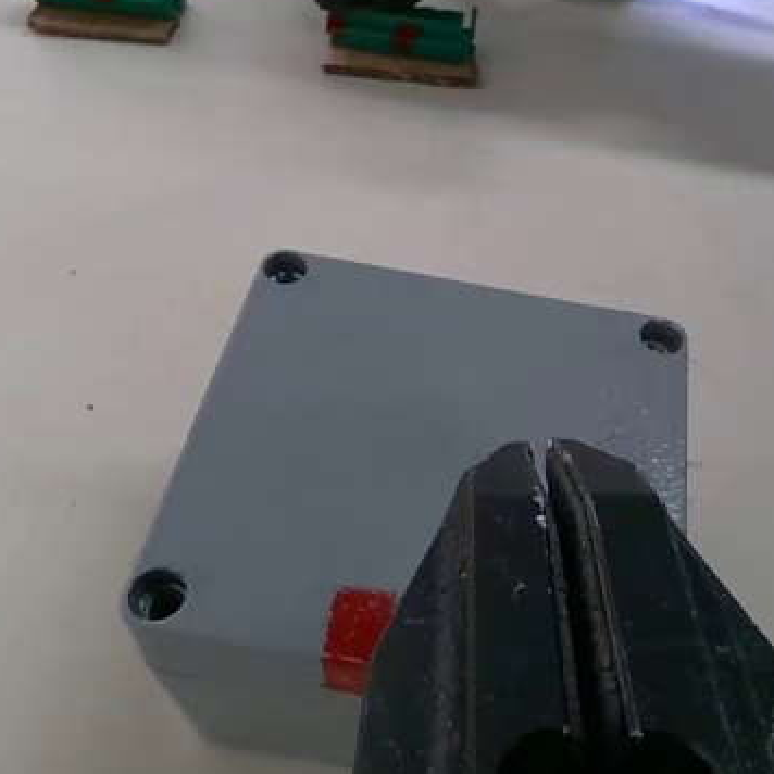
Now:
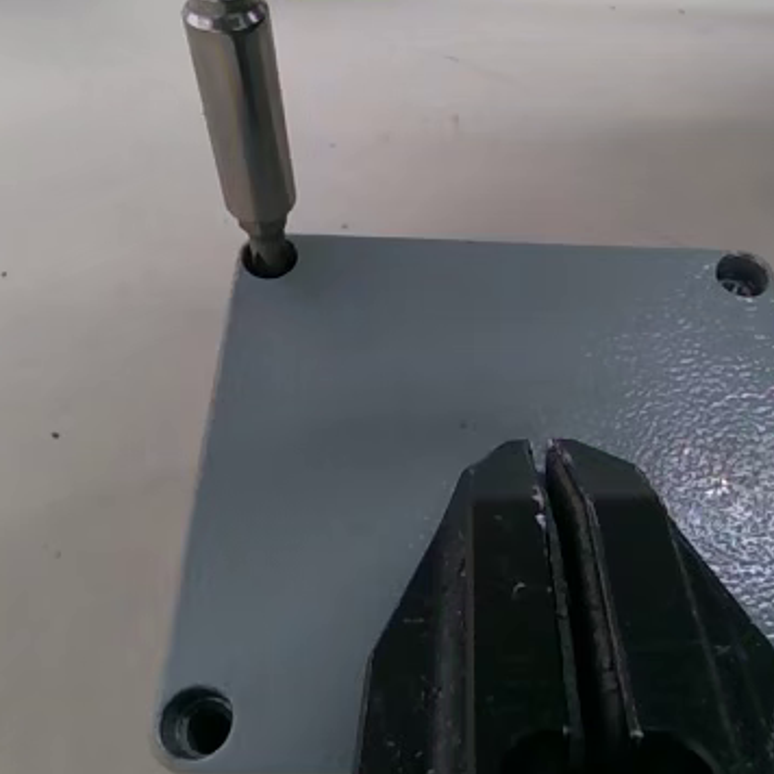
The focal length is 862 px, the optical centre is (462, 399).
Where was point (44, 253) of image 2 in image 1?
[111, 260]
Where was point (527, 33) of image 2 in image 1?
[554, 140]
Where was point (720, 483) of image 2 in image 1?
hidden
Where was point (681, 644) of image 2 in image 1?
on the gripper
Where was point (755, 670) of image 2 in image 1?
on the gripper
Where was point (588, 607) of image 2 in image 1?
on the gripper
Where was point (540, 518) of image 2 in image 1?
on the gripper
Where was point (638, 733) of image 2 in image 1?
on the gripper
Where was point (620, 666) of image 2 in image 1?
on the gripper
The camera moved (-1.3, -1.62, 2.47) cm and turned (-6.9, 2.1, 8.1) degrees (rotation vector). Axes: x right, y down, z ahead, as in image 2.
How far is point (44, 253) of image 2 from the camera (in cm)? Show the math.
Match in image 1: (111, 260)
Lens distortion: small
With the camera's turn undone = (111, 260) rotated by (6.9, -2.1, -8.1) degrees = (40, 204)
Shift in y = 204 - 253 = -49 px
Pixels from centre = 204 - 399 = -195 px
Depth = (focal length × move down - pixels from centre × move ahead) / shift = (862 × (-1.62) - (-195) × 2.47) / (-49) = (-1396.44 - (-481.65)) / (-49) = -914.79 / (-49) = 18.7 cm
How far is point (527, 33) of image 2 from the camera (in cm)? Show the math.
Match in image 1: (554, 140)
Lens distortion: small
With the camera's turn undone = (554, 140) rotated by (6.9, -2.1, -8.1) degrees = (479, 14)
Shift in x = 479 - 527 = -48 px
Pixels from centre = 479 - 462 = 17 px
Depth = (focal length × move right - pixels from centre × move ahead) / shift = (862 × (-1.3) - 17 × 2.47) / (-48) = (-1120.6 - 41.99) / (-48) = -1162.59 / (-48) = 24.2 cm
